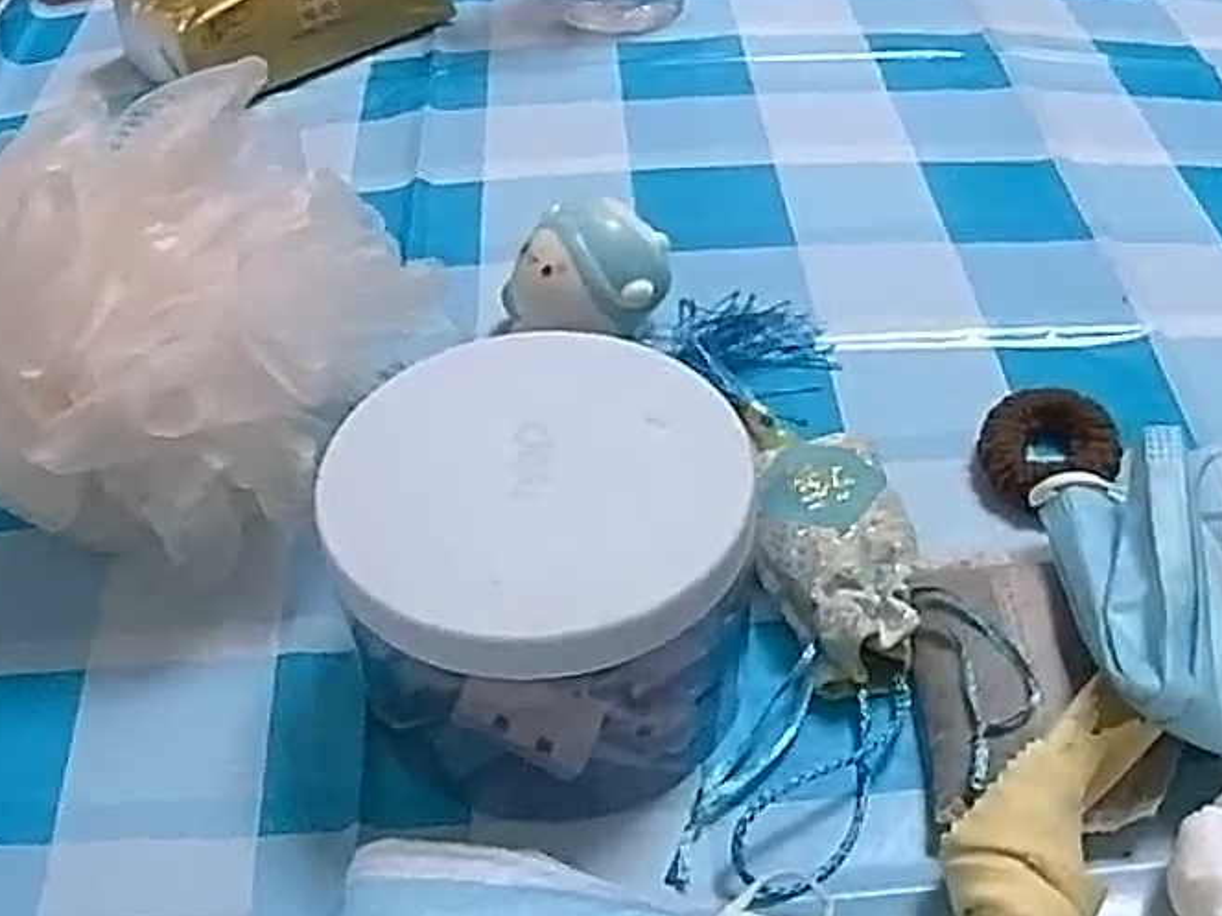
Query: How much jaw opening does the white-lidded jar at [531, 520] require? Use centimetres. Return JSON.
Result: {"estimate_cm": 8.8}
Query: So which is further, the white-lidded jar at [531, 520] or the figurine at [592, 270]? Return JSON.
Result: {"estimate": "figurine"}
